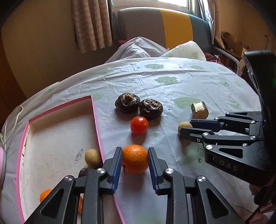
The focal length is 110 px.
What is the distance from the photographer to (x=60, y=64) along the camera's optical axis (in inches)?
34.93

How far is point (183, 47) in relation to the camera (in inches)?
21.01

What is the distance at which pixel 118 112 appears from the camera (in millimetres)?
212

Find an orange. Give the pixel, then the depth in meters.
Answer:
(135, 161), 0.109 meters

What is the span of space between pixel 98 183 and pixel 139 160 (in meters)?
0.057

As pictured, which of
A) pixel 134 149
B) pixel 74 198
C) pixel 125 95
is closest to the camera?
pixel 74 198

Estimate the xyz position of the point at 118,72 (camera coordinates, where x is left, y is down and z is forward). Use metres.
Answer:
(0.062, -0.124, 0.322)

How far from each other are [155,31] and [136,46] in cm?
44.2

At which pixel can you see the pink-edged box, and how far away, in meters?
(57,135), 0.169 meters

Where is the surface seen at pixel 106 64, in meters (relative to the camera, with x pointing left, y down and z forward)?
(0.109, -0.170, 0.349)

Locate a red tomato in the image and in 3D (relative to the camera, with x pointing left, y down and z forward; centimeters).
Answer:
[139, 128], at (-0.2, 2.5, 16.5)

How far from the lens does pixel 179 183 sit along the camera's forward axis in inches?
2.29

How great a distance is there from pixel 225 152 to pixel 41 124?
33.0 cm

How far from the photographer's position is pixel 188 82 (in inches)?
11.24

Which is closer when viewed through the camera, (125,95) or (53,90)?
(125,95)

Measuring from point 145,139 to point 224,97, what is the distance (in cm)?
26.7

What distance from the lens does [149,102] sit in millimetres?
196

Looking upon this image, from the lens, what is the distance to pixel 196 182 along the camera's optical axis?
59 millimetres

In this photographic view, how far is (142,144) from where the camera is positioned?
16.3 cm

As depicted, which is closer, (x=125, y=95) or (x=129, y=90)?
(x=125, y=95)
